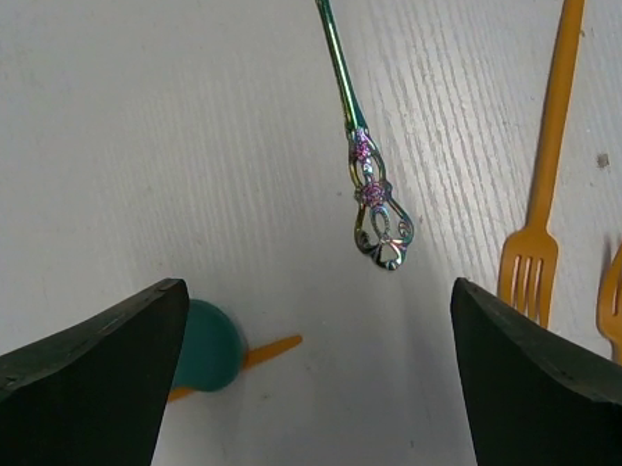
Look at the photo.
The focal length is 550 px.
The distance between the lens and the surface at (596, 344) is 0.225 meters.
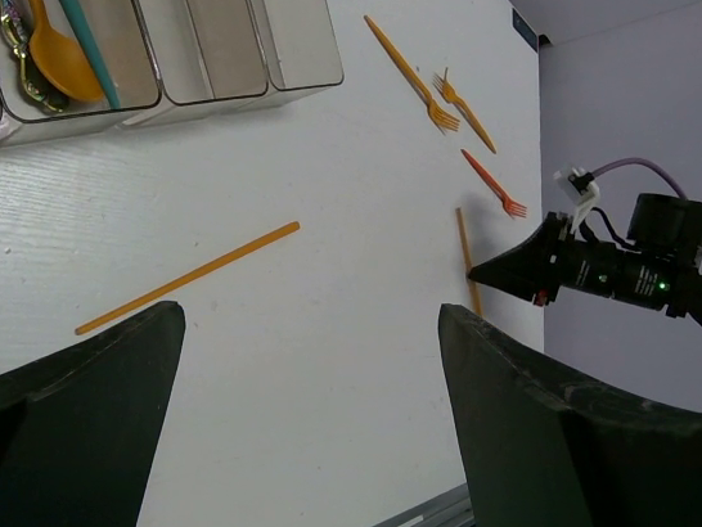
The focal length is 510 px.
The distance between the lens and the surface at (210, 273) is 0.352 meters.
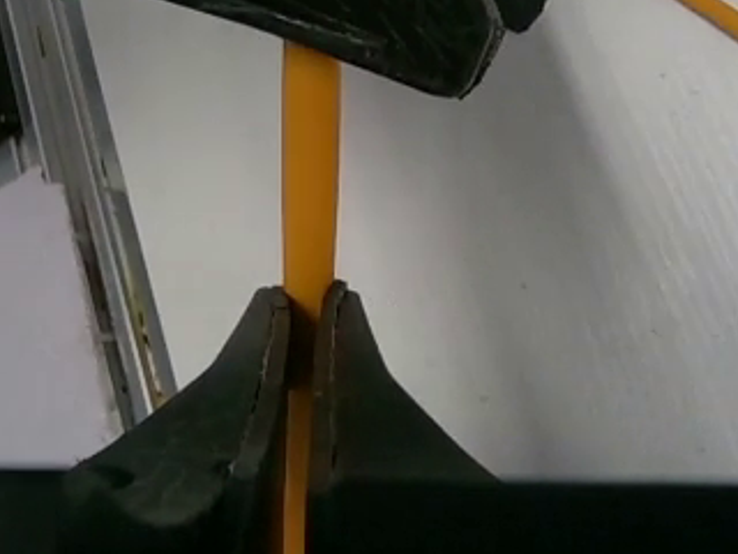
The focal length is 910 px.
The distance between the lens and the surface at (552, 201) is 0.306 meters.
